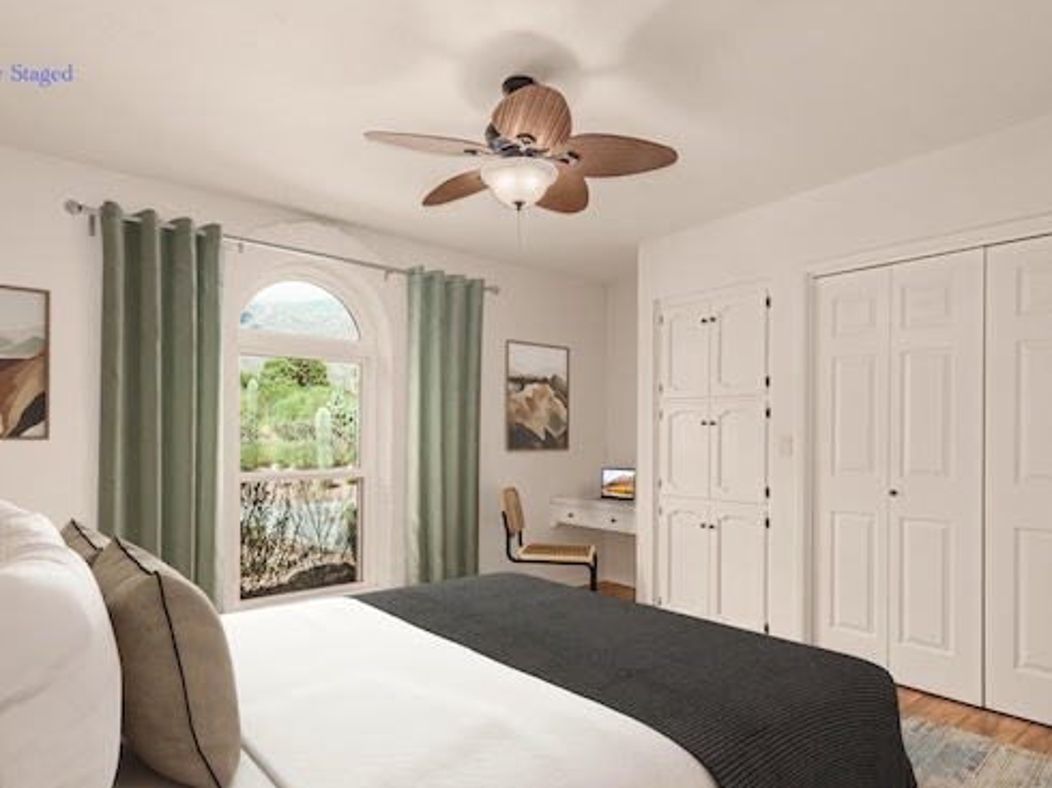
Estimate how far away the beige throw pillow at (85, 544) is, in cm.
156.5
